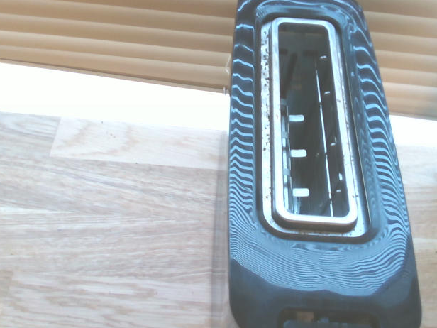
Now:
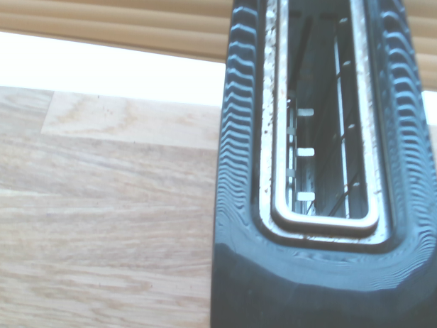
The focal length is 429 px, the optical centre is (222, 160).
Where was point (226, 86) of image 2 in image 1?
[232, 110]
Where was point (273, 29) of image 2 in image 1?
[266, 65]
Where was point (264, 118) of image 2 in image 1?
[263, 137]
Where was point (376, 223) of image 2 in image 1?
[355, 220]
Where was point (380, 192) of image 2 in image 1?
[358, 196]
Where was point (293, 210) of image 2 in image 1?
[290, 210]
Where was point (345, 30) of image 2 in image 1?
[324, 65]
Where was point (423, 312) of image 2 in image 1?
[396, 288]
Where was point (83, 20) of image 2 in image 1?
[86, 53]
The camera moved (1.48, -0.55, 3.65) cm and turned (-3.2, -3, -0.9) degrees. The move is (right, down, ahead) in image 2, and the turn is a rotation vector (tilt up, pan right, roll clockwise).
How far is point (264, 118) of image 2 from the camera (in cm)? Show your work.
In image 1: (263, 137)
Lens distortion: small
With the camera's turn undone = (263, 137) rotated by (3.2, 3, 0.9) degrees = (287, 113)
Parallax in x = 287 − 264 = 23 px
Pixels from centre = 287 − 222 = 65 px
Depth = (focal length × move right − pixels from centre × move ahead) ÷ parallax = (429 × 1.48 − 65 × 3.65) ÷ 23 = (634.92 − 237.25) ÷ 23 = 397.67 ÷ 23 = 17.3 cm
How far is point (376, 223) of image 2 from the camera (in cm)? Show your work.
In image 1: (355, 220)
Lens distortion: small
With the camera's turn undone = (355, 220) rotated by (3.2, 3, 0.9) degrees = (378, 199)
Parallax in y = 199 − 223 = -24 px
Pixels from centre = 199 − 160 = 39 px
Depth = (focal length × move down − pixels from centre × move ahead) ÷ parallax = (429 × (-0.55) − 39 × 3.65) ÷ (-24) = (-235.95 − 142.35) ÷ (-24) = -378.3 ÷ (-24) = 15.8 cm
